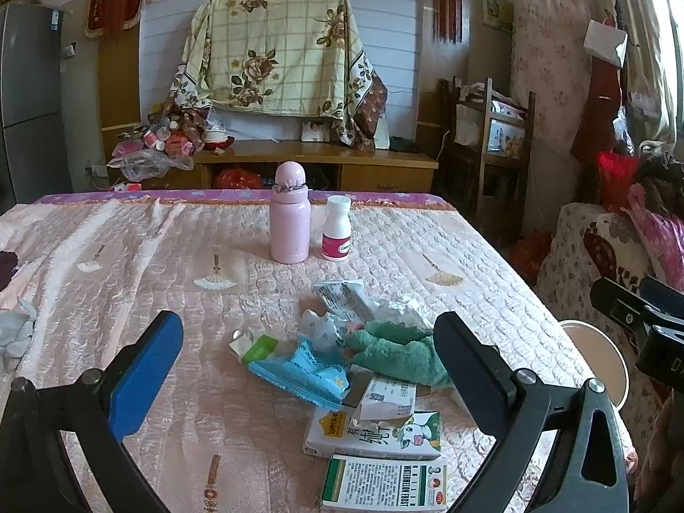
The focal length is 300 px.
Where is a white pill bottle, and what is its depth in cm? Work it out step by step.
Position in the image: (338, 236)
Edge pixels: (336, 195), (336, 259)
Span in the image = 259 - 195 = 64 px
Real span ~ 11.0 cm
Distance = focal length * real span / span in the image = 300 * 11.0 / 64 = 51.6 cm
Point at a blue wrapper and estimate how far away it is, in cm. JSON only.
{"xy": [302, 370], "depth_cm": 22.8}
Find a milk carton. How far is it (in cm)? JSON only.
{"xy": [375, 430], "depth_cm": 20.0}
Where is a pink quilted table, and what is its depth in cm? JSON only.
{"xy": [115, 245], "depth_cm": 51.8}
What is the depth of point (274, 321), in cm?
37.6
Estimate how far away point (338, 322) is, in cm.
31.2
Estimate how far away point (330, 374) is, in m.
0.240
